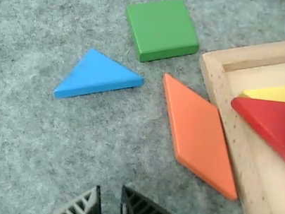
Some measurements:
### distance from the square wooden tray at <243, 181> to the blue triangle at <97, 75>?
My estimate is 8.8 centimetres.

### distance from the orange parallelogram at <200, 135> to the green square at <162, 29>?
My estimate is 6.4 centimetres.

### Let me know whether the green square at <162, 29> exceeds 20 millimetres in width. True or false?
true

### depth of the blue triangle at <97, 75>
Close to 16.4 centimetres.

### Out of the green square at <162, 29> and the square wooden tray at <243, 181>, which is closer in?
Closer: the square wooden tray

